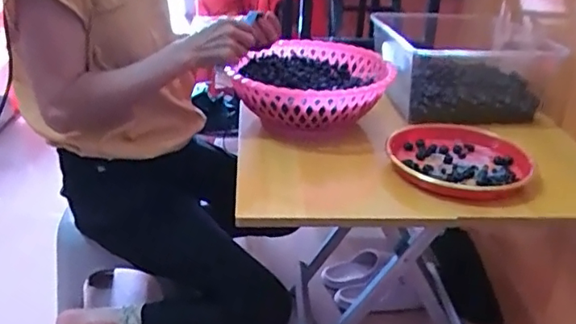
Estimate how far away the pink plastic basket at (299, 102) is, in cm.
102.1
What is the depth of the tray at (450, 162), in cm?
88.9
